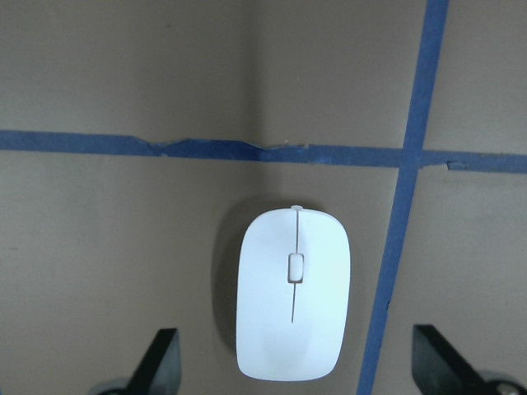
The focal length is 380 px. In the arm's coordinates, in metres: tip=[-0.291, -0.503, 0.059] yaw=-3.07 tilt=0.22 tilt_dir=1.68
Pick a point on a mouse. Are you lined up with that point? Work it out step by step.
Mouse: at (295, 255)
Going straight down, the gripper lands at: (289, 297)
Gap right in the picture ≈ 0.003 m
Gap up in the picture ≈ 0.023 m
Picture right, in the arm's axes = (cos(yaw), sin(yaw)) = (cos(-3.07), sin(-3.07)) = (-0.997, -0.072)
Picture up, in the arm's axes = (-sin(yaw), cos(yaw)) = (0.072, -0.997)
Move = gap right × picture right + gap up × picture up = 0.003 × (-0.997, -0.072) + 0.023 × (0.072, -0.997) = (-0.001, -0.023) m
New position = tip + move = (-0.291, -0.503) + (-0.001, -0.023) = (-0.292, -0.526) m
Distance to move = √((-0.001)² + (-0.023)²) = 0.023 m
Lined up (within 0.02 m)? 0.023 ≥ 0.02, so no
